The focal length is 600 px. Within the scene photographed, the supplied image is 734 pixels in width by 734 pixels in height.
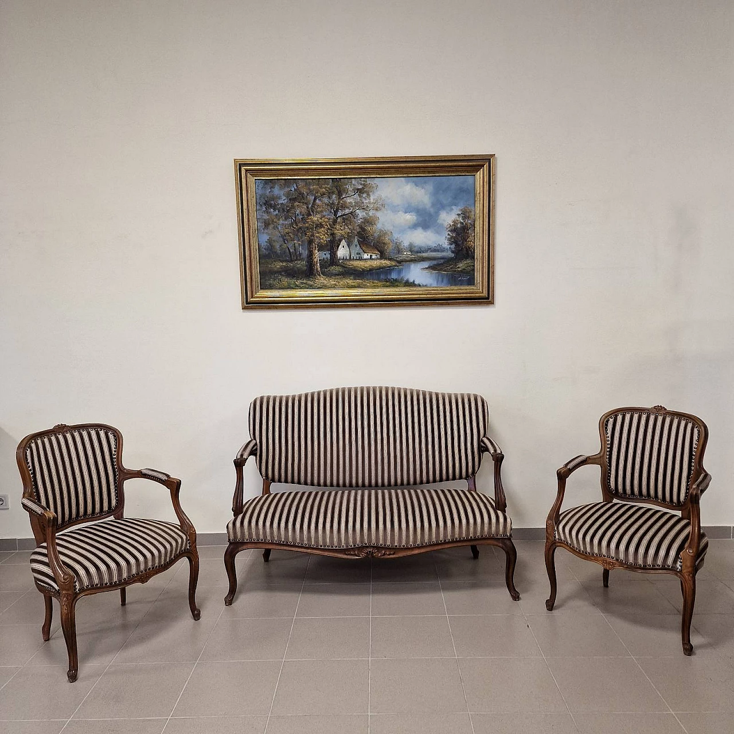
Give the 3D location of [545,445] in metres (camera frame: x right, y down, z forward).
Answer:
(1.23, 0.54, 4.11)

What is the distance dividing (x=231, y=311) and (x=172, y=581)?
1.74 metres

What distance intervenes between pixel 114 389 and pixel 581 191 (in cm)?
338

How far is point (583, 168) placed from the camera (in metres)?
3.89

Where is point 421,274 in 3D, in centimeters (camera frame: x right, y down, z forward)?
(37, -62, 400)

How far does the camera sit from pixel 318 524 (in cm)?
324

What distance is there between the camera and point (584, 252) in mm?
3955

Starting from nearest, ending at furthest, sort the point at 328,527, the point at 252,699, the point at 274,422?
the point at 252,699 < the point at 328,527 < the point at 274,422

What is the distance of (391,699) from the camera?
2475 mm

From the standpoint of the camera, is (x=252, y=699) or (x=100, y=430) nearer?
(x=252, y=699)

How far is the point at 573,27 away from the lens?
12.5ft

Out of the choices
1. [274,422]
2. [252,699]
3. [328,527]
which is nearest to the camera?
[252,699]

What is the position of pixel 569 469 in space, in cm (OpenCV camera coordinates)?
(111, 56, 327)

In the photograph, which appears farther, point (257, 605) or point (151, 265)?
point (151, 265)

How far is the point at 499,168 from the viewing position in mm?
3902

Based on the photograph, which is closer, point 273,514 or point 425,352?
point 273,514

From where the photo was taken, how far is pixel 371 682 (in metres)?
2.59

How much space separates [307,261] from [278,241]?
0.23 metres

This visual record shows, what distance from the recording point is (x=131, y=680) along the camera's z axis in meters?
2.62

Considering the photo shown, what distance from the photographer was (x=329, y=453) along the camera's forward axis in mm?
3783

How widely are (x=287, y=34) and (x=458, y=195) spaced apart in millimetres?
1494

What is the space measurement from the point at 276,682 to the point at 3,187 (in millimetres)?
3473

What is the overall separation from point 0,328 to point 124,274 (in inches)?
35.9
